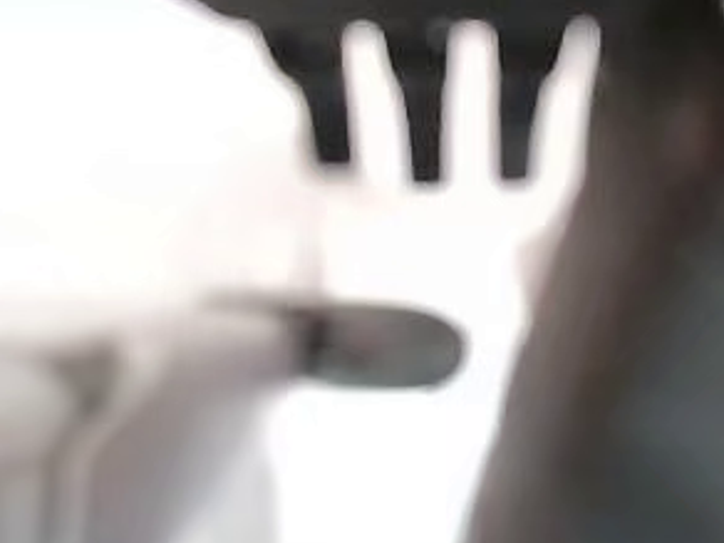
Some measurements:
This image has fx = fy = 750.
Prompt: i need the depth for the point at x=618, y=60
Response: Looks like 6.0 centimetres.

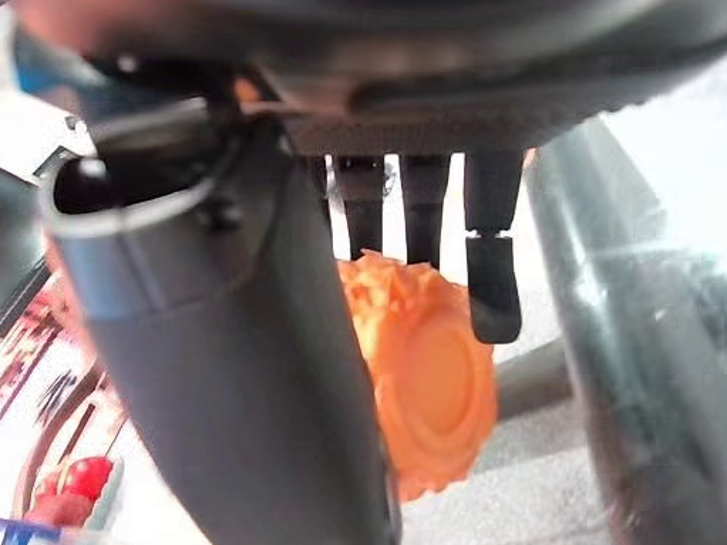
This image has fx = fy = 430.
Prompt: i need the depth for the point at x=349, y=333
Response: Looks like 6.4 centimetres.

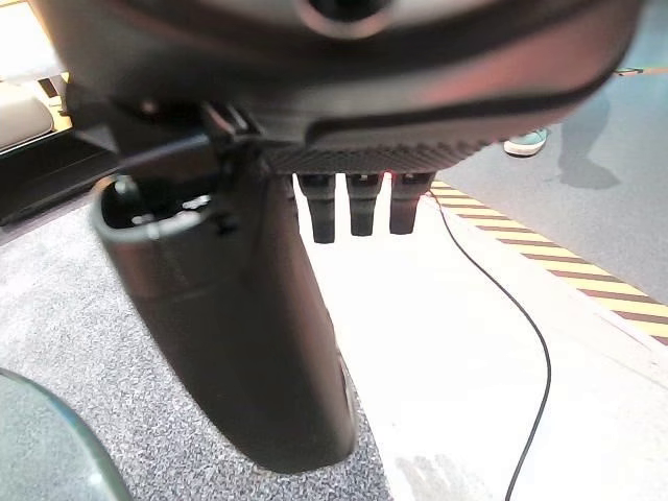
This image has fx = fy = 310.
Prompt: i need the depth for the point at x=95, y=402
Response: Looks like 49.8 centimetres.

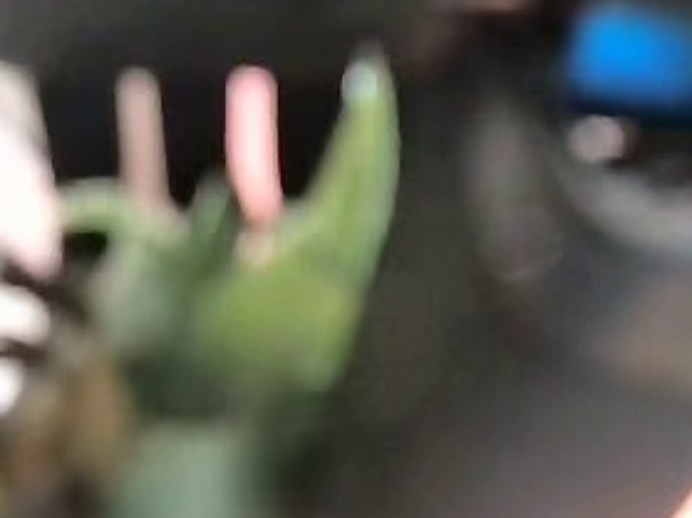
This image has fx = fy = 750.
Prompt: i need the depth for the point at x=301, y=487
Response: Looks like 7.8 centimetres.

